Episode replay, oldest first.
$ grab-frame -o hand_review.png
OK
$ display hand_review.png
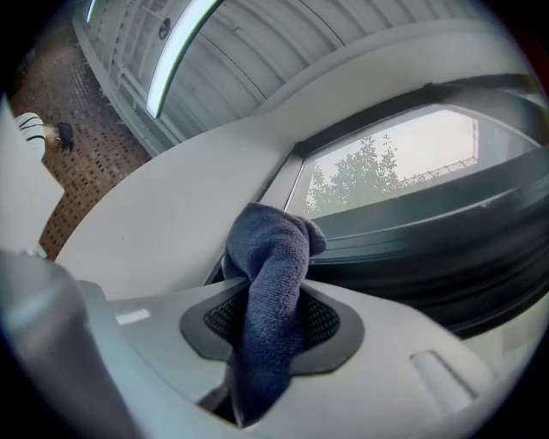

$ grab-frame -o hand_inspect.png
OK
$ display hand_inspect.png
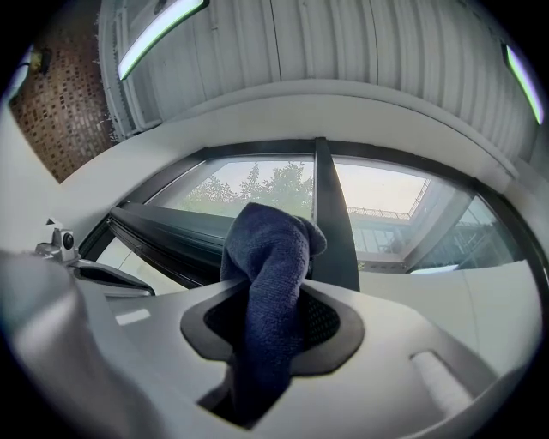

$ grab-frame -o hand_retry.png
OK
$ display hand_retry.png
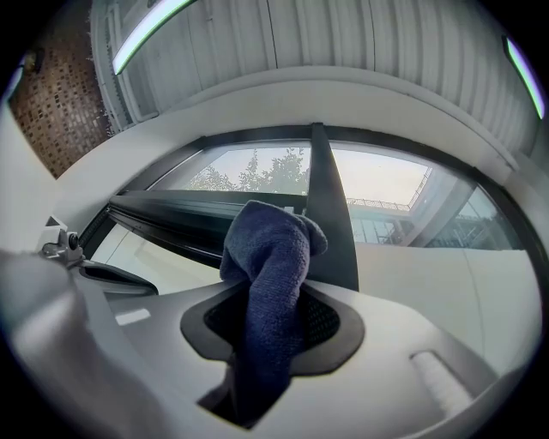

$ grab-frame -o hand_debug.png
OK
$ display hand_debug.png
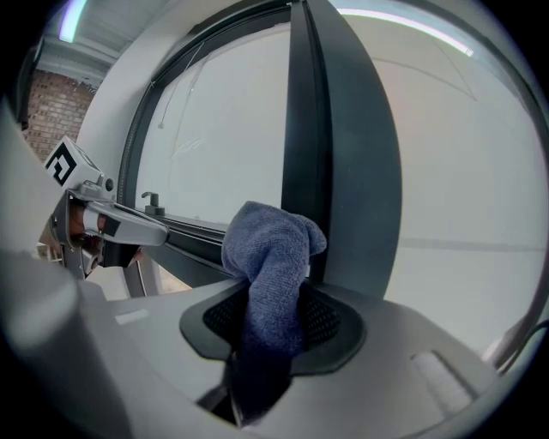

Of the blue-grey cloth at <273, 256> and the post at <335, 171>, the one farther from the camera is the post.
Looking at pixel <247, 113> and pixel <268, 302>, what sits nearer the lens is pixel <268, 302>.
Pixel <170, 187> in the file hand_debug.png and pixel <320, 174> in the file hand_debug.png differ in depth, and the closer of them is pixel <320, 174> in the file hand_debug.png.
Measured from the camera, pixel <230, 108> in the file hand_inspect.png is 74.6 cm away.
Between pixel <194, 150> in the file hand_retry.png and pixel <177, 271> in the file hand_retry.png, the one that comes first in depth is pixel <177, 271> in the file hand_retry.png.
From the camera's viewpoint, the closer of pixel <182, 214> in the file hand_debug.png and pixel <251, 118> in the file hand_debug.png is pixel <251, 118> in the file hand_debug.png.
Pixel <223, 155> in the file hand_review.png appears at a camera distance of 37.5 cm.
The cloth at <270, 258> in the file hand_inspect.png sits 8.4 cm from the camera.
